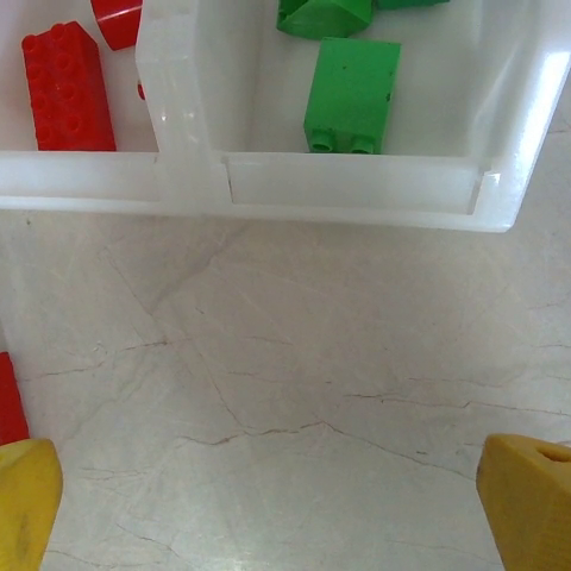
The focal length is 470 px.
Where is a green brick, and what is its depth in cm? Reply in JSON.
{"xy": [355, 76], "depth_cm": 18.1}
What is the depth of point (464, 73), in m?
0.20
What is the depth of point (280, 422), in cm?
21.0
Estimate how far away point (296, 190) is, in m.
0.18
